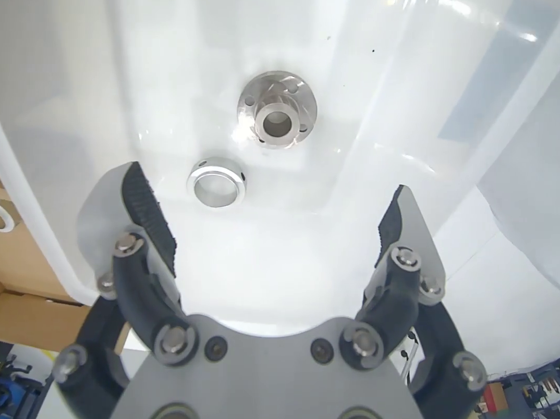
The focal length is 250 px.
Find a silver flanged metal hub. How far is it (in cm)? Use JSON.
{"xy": [278, 104], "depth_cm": 15.4}
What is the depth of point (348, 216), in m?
0.25
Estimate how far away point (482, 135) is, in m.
0.19
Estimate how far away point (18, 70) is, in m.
0.14
